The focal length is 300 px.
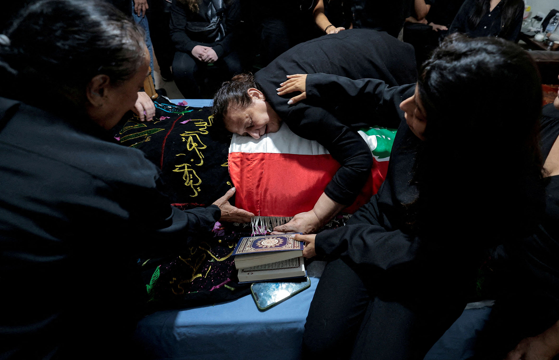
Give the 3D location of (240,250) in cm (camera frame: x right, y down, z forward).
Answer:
(-16, 30, 126)

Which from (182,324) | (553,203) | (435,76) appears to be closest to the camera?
(435,76)

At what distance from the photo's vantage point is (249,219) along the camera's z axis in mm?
1528

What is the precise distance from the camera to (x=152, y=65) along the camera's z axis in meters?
2.91

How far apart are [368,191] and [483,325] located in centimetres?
76

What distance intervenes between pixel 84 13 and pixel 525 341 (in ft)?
6.11

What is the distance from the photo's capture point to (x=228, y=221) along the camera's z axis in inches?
61.2

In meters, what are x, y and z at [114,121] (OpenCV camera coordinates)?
(-0.50, -0.18, 0.92)

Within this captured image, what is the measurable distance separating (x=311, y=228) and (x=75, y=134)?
103 centimetres

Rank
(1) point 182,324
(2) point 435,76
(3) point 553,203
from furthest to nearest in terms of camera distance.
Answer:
(1) point 182,324 > (3) point 553,203 > (2) point 435,76

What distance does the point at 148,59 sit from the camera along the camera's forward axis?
90 cm

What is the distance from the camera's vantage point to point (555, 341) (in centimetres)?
111

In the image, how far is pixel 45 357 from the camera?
918 mm

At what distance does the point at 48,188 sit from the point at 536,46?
3.98 metres

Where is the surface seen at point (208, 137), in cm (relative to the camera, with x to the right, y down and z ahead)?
(-35, -21, 152)

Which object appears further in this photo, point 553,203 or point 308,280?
point 308,280

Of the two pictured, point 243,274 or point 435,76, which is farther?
point 243,274

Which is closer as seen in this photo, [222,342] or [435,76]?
[435,76]

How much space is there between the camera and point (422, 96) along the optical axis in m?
0.92

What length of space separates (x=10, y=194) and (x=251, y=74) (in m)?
1.24

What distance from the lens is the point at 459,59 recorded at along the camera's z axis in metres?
0.83

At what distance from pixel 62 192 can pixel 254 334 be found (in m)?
0.93

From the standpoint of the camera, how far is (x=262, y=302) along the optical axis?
4.34 ft
